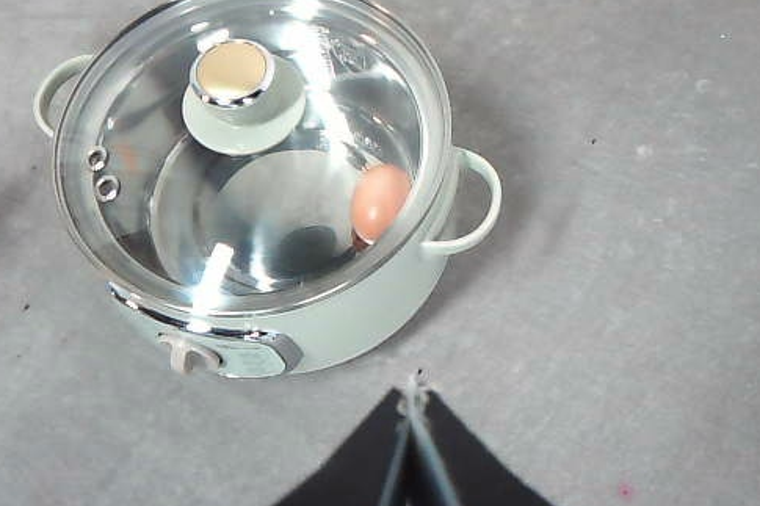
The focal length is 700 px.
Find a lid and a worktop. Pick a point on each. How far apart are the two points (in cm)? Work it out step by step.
Lid: pixel (254, 129), depth ≈ 38.7 cm
Worktop: pixel (657, 209), depth ≈ 54.6 cm
Offset across the image ≈ 27.6 cm
Depth offset = 54.6 - 38.7 = 15.9 cm
Total distance = √(offset across the image² + depth offset²) = √(27.6² + 15.9²) = 31.9 cm
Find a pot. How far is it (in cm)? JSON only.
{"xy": [260, 176], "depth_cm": 55.0}
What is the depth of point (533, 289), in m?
0.524
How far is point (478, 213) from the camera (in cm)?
54.8
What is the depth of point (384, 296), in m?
0.424
